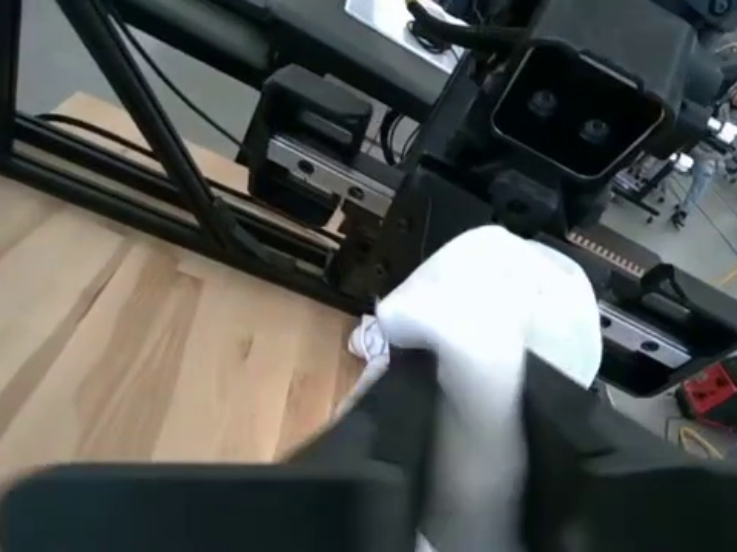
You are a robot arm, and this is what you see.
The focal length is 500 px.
The distance between the lens and the sock at (502, 330) is 0.090 metres.
Given the spot at (673, 454) and the spot at (516, 54), the farther one from the lens is the spot at (516, 54).
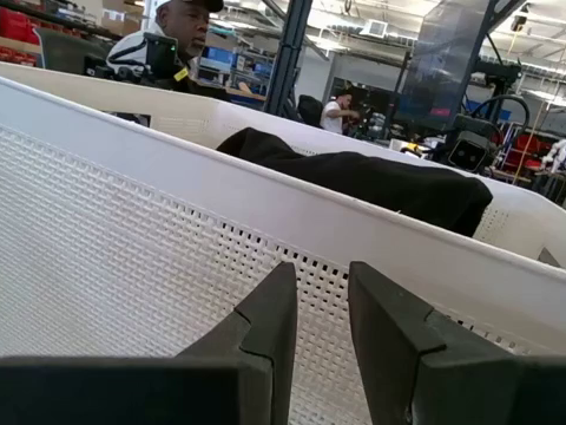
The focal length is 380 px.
The distance between the lens and the spot at (59, 269) is 0.191 metres.
Given the spot at (355, 223) and the spot at (193, 236), the farther one from the lens is the spot at (193, 236).
